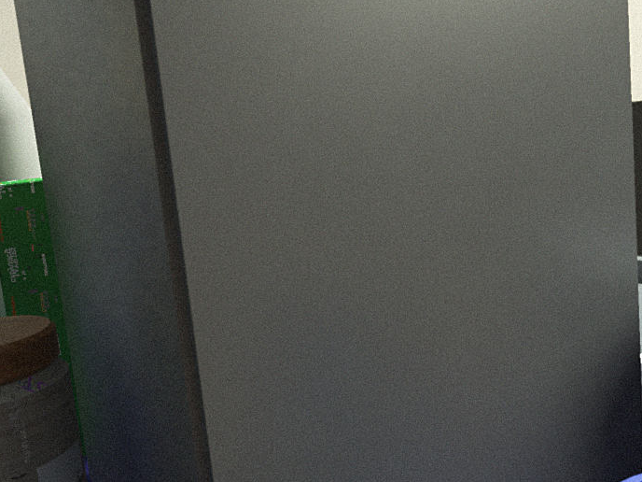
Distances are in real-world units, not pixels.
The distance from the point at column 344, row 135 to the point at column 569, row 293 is 12.2 cm.
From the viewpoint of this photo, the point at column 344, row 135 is 22.6 cm away.
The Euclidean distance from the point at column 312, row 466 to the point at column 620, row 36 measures 20.6 cm.
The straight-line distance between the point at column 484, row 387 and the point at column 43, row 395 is 16.7 cm.
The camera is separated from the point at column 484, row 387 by 26.5 cm.
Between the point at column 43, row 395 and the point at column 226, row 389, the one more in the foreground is the point at column 226, row 389.
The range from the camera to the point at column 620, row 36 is 28.4 cm.
